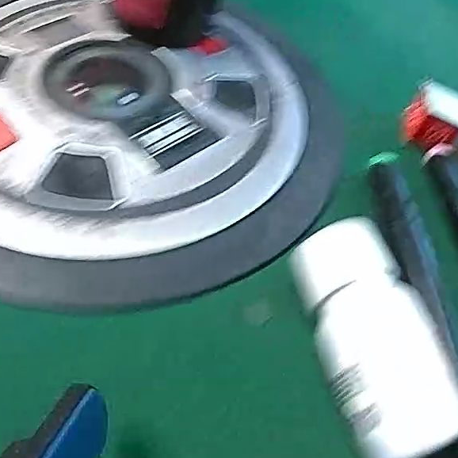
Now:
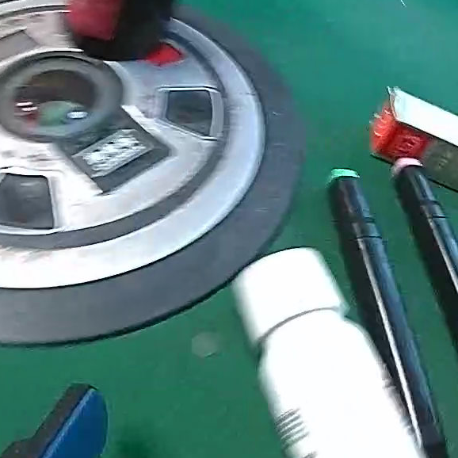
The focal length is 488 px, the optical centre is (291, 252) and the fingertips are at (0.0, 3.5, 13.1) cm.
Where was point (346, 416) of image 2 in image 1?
[396, 375]
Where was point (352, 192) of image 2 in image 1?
[390, 177]
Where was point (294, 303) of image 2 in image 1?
[350, 270]
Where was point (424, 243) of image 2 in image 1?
[453, 226]
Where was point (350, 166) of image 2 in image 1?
[389, 152]
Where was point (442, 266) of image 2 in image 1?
out of view
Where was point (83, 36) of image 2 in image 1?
[133, 24]
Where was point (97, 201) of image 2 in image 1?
[153, 179]
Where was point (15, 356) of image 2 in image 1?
[78, 323]
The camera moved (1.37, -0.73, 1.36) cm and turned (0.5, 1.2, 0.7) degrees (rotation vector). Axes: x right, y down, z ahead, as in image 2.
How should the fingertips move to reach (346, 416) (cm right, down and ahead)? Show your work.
Match in image 1: (396, 375)
Lens distortion: small
Corrected for the turn = (396, 375) rotated by (-0.5, -1.2, -0.7) degrees = (387, 378)
Disparity in x = 387 - 346 = 41 px
Pixels from centre = 387 - 291 = 96 px
Depth = (focal length * move right - pixels from centre * move ahead) / disparity = (488 * 1.37 - 96 * 1.36) / 41 = (668.56 - 130.56) / 41 = 538 / 41 = 13.1 cm
Right of the camera ~ 1.5 cm
Down from the camera ~ 4.6 cm
Offset = (right, down, depth) - fingertips = (1.5, 4.6, 13.1) - (0.0, 3.5, 13.1) = (1.5, 1.1, 0.0) cm
If I closed now, would that point be between the fingertips? maybe
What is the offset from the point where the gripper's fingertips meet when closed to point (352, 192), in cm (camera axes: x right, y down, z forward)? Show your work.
Match in image 1: (390, 177)
Lens distortion: too large to triangulate
Estimated depth ~ 20.1 cm
Right of the camera = (x - centre x) * depth / focal length = (352 - 291) * 20.1 / 488 = 2.5 cm
Down from the camera = (y - centre y) * depth / focal length = (192 - 252) * 20.1 / 488 = -2.5 cm
Offset = (right, down, depth) - fingertips = (2.5, -2.5, 20.1) - (0.0, 3.5, 13.1) = (2.5, -6.0, 7.0) cm
If I closed now, would that point be between the fingertips? no
